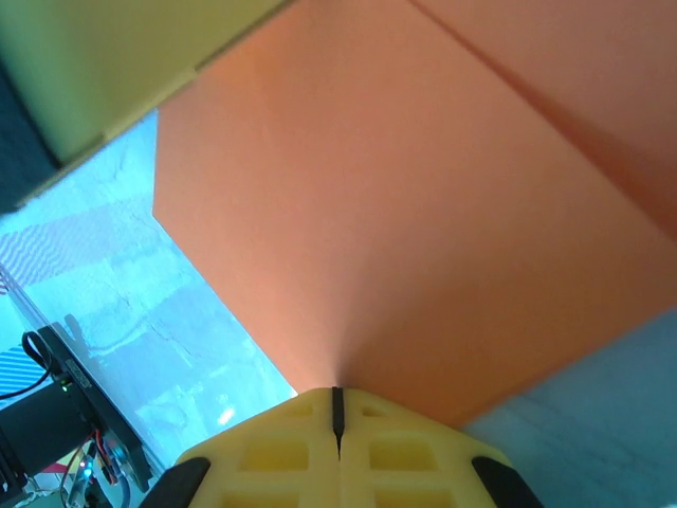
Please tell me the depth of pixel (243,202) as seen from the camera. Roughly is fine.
92 mm
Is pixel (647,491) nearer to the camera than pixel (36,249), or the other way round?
pixel (647,491)
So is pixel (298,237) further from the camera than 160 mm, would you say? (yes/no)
no
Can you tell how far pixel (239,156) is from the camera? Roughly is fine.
86 mm
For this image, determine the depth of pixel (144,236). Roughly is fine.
140 mm
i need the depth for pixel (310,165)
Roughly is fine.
73 mm
